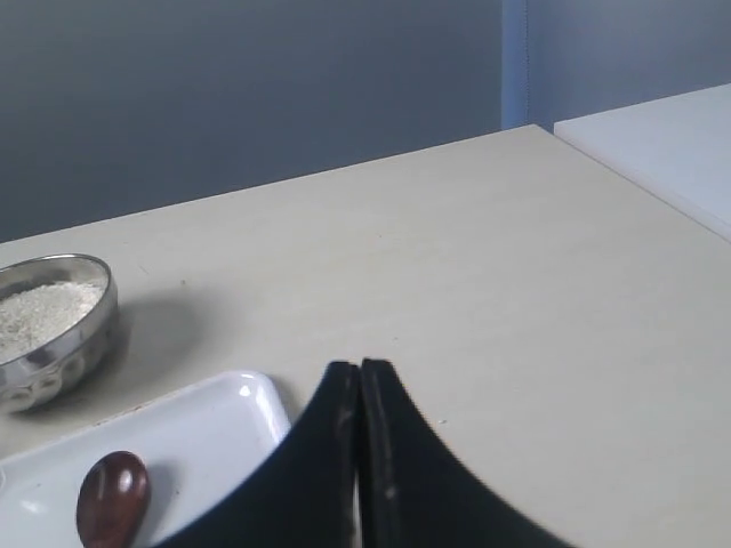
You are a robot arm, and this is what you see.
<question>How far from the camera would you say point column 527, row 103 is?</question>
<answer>approx. 39.3in</answer>
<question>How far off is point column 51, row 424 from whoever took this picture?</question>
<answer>approx. 15.4in</answer>
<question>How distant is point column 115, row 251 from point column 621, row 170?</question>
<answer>approx. 20.9in</answer>
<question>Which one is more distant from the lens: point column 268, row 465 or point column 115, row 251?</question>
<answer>point column 115, row 251</answer>
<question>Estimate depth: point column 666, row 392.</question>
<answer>approx. 13.4in</answer>
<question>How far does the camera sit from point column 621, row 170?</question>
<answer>approx. 23.0in</answer>
